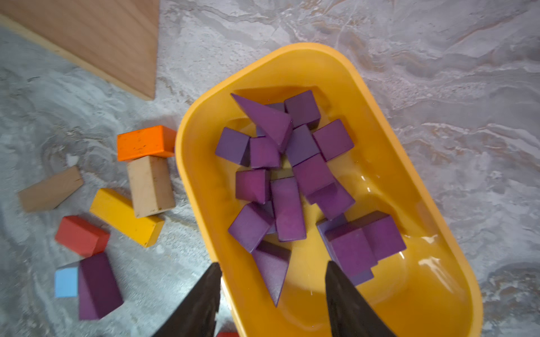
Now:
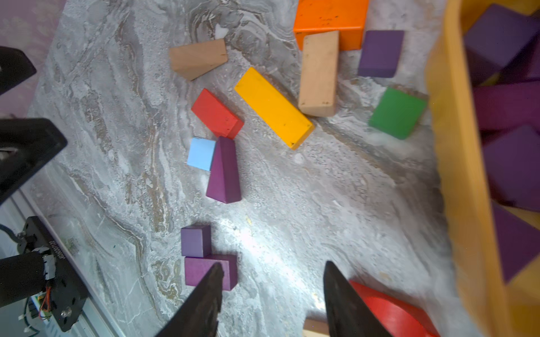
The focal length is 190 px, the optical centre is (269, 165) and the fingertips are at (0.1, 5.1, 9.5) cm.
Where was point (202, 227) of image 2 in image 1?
out of view
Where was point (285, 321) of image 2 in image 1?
out of view
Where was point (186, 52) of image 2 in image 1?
[39, 190]
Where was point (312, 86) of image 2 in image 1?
[140, 200]
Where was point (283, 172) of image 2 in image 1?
[151, 265]
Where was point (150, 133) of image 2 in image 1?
[22, 271]
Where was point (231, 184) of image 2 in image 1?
[106, 295]
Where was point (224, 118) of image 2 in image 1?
[86, 239]
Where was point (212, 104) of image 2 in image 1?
[73, 229]
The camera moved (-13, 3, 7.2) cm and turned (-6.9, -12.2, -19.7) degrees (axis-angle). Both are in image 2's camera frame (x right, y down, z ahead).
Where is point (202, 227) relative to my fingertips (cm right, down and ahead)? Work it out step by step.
In image 1: out of view, so can't triangulate
Depth ~ 21.0 cm
Right of the camera ~ -7.4 cm
Down from the camera ~ 6.5 cm
From the fingertips = (right, down, depth) - fingertips = (-7.4, 6.5, 21.0) - (0.1, 5.1, 9.5) = (-7.5, 1.4, 11.5) cm
Would the fingertips close on that exact spot? no
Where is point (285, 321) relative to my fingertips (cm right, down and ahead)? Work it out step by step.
In image 1: out of view, so can't triangulate
Depth ~ 18.5 cm
Right of the camera ~ 1.5 cm
Down from the camera ~ 14.3 cm
From the fingertips = (right, down, depth) - fingertips = (1.5, 14.3, 18.5) - (0.1, 5.1, 9.5) = (1.4, 9.2, 9.0) cm
Would the fingertips close on that exact spot? no
